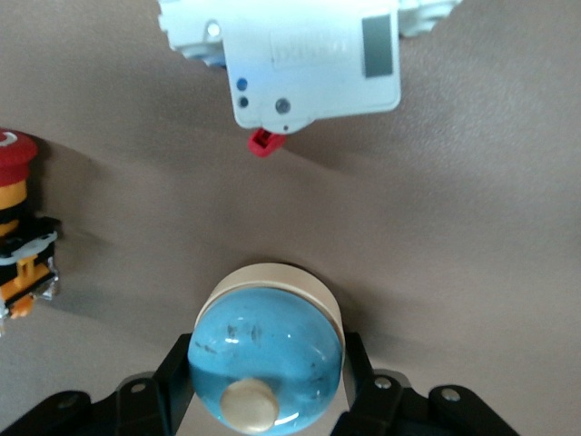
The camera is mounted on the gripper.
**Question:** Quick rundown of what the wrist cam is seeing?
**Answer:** The view is of a plain grey-brown surface with a white plastic device with a red tab at the top and part of a red-topped, orange and black item at the left edge. At the bottom, a glossy blue dome with a cream rim and cream knob sits between black gripper fingers.

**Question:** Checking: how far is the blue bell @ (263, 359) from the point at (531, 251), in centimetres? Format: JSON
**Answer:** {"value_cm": 10.7}

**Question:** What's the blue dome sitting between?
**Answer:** The black gripper fingers.

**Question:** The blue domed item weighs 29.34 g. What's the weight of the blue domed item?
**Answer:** The blue domed item weighs 29.34 g.

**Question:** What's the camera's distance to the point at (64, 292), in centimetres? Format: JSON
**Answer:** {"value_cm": 16.4}

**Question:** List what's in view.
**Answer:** A white plastic device with a red tab, a red-topped orange and black item, a blue dome with a cream rim and knob, and black gripper fingers on a grey-brown surface.

